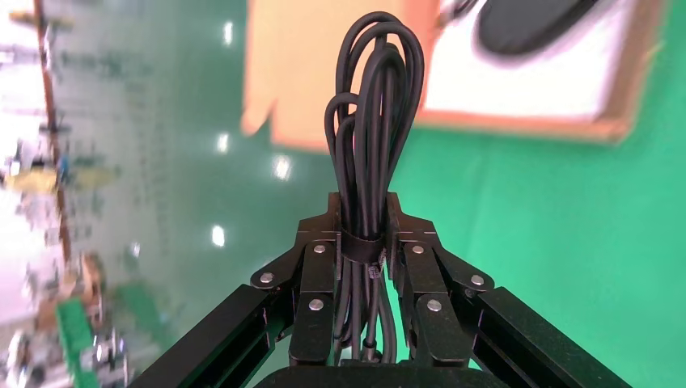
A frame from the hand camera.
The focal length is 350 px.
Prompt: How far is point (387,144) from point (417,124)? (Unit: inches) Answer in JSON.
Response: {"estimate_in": 8.6}

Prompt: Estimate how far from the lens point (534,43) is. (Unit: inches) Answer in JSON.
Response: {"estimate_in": 10.5}

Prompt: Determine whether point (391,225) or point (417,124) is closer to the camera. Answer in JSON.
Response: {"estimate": "point (391,225)"}

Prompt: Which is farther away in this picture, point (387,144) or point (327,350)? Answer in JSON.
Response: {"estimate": "point (387,144)"}

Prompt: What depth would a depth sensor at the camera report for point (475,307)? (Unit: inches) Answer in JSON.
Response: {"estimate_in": 4.1}

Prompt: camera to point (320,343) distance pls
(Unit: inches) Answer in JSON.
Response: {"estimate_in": 3.3}

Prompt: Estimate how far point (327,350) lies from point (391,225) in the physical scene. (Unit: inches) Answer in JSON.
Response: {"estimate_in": 2.6}

